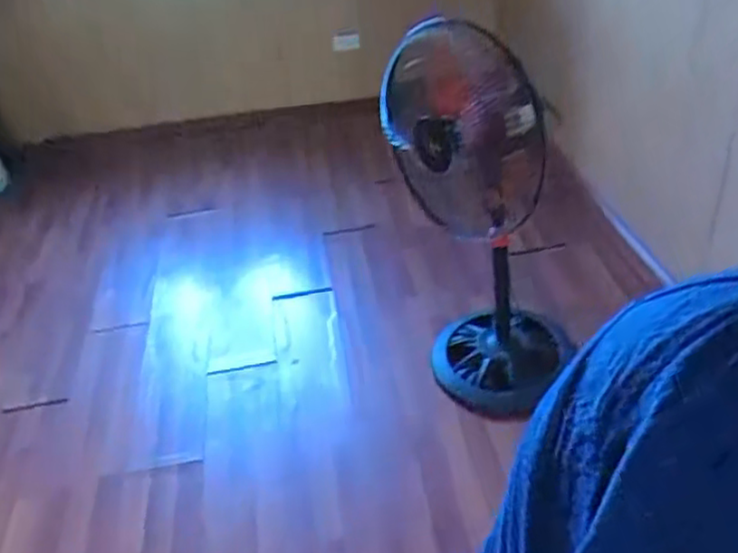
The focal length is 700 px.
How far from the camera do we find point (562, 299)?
1856mm

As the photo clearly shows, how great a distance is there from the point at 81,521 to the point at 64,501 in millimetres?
80

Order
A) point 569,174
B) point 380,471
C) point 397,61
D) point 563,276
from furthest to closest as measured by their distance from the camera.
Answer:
point 380,471 → point 563,276 → point 569,174 → point 397,61

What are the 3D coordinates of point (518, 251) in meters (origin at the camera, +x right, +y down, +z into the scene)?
(0.379, -0.064, 1.760)

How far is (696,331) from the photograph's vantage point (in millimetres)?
208

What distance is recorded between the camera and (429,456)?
212.6 cm

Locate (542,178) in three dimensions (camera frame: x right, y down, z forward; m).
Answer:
(0.373, -0.210, 1.491)

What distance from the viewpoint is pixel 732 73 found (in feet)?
4.686

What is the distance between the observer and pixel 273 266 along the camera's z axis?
2171mm

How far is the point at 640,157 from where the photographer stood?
1414 millimetres

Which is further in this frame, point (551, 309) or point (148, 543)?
point (551, 309)

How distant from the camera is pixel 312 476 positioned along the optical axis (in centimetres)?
194.0

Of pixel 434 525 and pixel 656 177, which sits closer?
pixel 656 177

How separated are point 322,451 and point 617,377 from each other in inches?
71.83

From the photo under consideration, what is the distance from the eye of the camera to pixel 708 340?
204 mm

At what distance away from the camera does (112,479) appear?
1666mm

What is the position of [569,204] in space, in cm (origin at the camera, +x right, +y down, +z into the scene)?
(46.9, -16.8, 162.7)

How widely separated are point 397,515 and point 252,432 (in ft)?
1.677

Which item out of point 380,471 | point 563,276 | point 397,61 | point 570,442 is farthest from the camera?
point 380,471

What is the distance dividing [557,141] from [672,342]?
4.393 feet

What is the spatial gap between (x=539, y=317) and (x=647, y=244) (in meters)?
0.460

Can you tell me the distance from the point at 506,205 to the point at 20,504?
1393 millimetres
